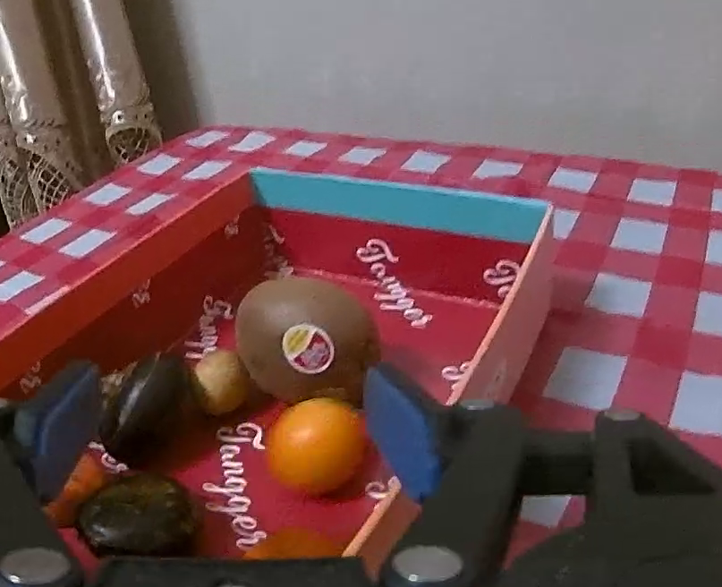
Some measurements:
The scene depth at the kiwi at x=307, y=340 is 24.4 centimeters.
Along the camera's viewing axis, point x=662, y=43 is 42.7 centimeters out.
In the comparison between point x=195, y=112 and point x=12, y=363, the closer to the camera is point x=12, y=363.
Between point x=634, y=126 and point x=140, y=80, the object deeper in the scene is point x=140, y=80.
The photo places point x=487, y=219 at a depth of 29.9 centimeters.
The distance from the camera to point x=635, y=360 is 27.6 centimeters.
